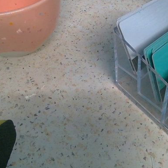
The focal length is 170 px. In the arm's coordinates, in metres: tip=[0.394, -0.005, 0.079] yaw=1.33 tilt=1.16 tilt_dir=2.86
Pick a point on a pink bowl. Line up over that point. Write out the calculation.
Pink bowl: at (4, 6)
Going straight down, the gripper lands at: (87, 157)
Offset right in the picture: about -0.116 m
Offset up in the picture: about 0.164 m
Picture right, in the arm's axes = (cos(yaw), sin(yaw)) = (cos(1.33), sin(1.33)) = (0.238, 0.971)
Picture up, in the arm's axes = (-sin(yaw), cos(yaw)) = (-0.971, 0.238)
Move = offset right * picture right + offset up * picture up = -0.116 * (0.238, 0.971) + 0.164 * (-0.971, 0.238) = (-0.187, -0.074) m
New position = tip + move = (0.394, -0.005) + (-0.187, -0.074) = (0.207, -0.079) m
Distance to move = sqrt((-0.187)^2 + (-0.074)^2) = 0.201 m
Lined up already (within 0.02 m)? 0.201 >= 0.02, so no
